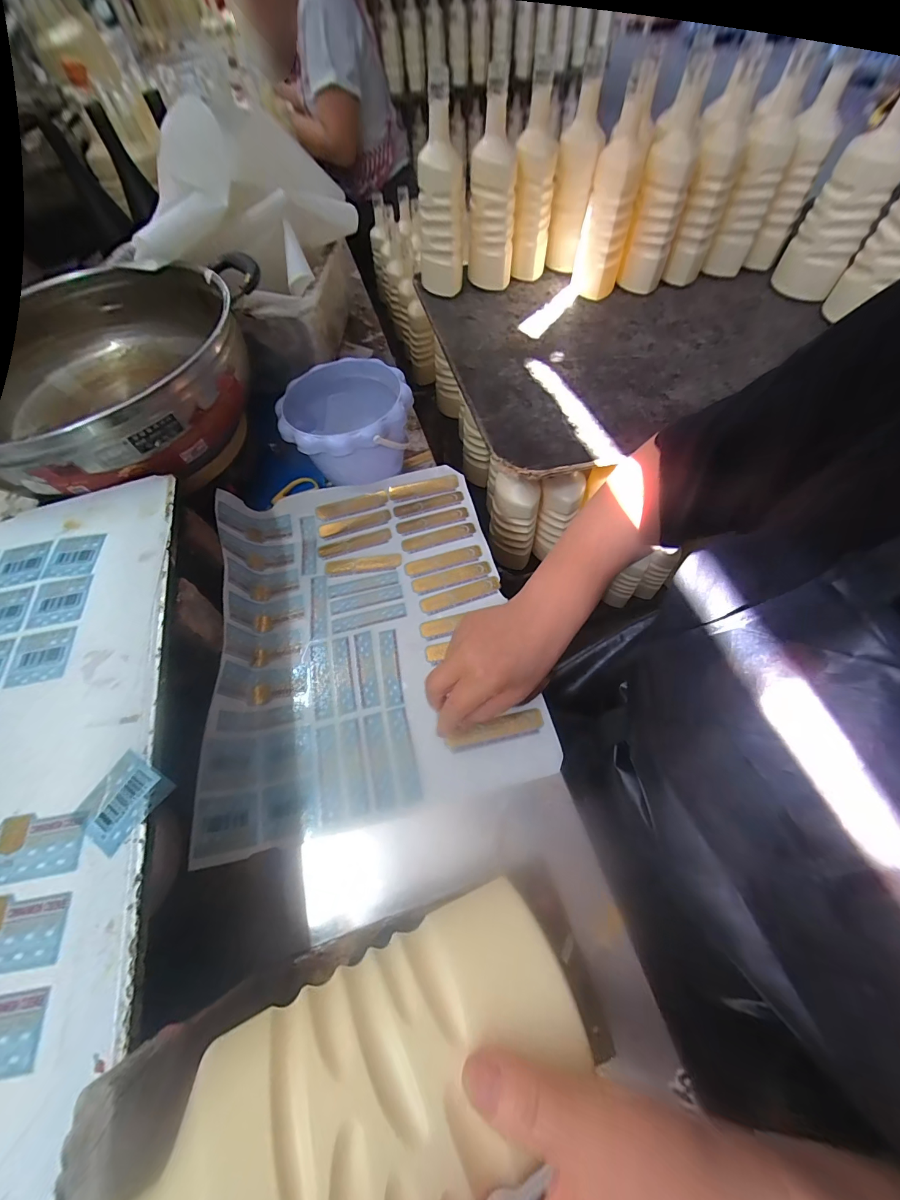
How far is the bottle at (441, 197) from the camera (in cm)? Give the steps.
Edges: (439, 65), (445, 299)
Physical span ≈ 39.9 cm
Apparent span = √((445 − 439)² + (299 − 65)²) = 234 px
Focal length ≈ 400 px
Depth = focal length × physical span ÷ apparent span = 400 × 39.9 ÷ 234 = 68.2 cm
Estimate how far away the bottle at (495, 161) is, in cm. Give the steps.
Edges: (495, 58), (490, 291)
Physical span ≈ 40.0 cm
Apparent span = √((495 − 490)² + (291 − 58)²) = 233 px
Depth = focal length × physical span ÷ apparent span = 400 × 40.0 ÷ 233 = 68.7 cm
